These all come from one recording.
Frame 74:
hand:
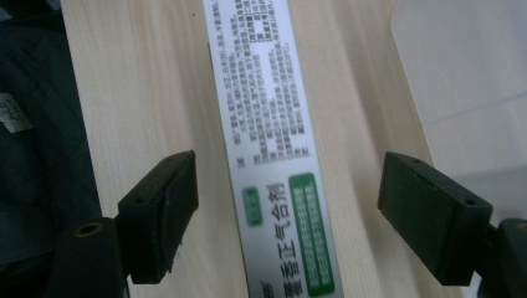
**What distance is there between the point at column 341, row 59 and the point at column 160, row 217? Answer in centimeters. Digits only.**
15.7

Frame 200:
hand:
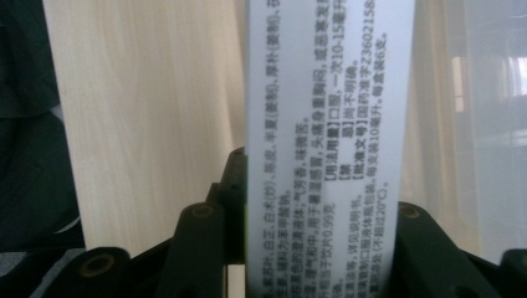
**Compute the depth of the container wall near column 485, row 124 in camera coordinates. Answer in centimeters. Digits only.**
33.1

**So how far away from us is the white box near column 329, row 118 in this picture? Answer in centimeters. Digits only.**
5.7

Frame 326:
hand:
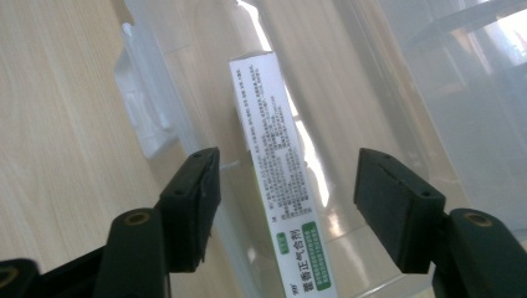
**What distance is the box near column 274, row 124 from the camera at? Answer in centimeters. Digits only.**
14.8

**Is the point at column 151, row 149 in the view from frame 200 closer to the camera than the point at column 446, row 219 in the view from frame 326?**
no

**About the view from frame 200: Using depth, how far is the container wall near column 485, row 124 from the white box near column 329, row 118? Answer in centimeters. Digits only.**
37.9

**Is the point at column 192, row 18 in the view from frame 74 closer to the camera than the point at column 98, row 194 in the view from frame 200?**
yes

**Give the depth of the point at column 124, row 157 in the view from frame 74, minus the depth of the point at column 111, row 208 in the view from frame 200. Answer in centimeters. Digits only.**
-10.0

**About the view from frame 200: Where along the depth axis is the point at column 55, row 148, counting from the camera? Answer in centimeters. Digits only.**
32.6

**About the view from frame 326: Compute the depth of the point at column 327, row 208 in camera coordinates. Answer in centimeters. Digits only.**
24.4

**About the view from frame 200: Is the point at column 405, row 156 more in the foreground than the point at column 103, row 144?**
no

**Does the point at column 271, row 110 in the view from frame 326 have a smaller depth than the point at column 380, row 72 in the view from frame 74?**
yes

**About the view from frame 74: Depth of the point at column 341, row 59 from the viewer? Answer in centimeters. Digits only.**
18.3

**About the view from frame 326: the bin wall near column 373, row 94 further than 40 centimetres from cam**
no

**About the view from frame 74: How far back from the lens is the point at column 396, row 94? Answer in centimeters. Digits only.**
18.2

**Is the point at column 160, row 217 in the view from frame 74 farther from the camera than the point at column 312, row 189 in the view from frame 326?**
no

